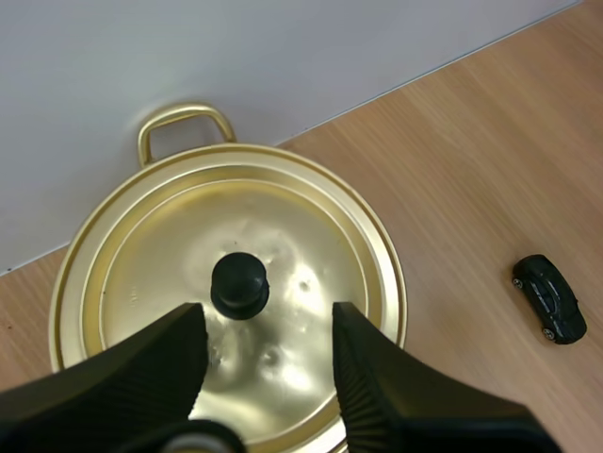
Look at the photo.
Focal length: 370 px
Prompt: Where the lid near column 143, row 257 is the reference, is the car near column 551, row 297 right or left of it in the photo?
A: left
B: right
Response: B

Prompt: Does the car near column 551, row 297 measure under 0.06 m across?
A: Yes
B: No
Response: A

